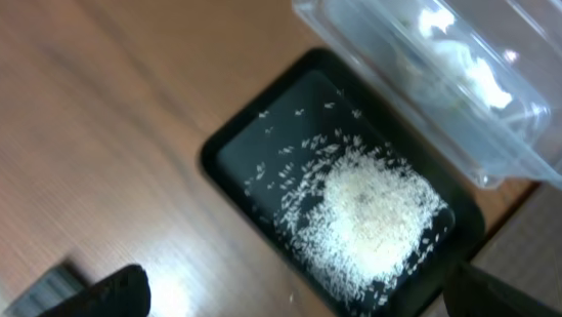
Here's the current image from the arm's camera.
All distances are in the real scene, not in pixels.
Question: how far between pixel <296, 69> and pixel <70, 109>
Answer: 25.1cm

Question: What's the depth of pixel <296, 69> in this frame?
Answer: 38.4cm

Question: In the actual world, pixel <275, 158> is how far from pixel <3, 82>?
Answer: 30.3cm

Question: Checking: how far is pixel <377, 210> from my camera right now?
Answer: 36.9cm

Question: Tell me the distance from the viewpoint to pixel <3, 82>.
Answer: 36.6cm

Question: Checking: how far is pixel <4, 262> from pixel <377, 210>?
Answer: 39.3cm

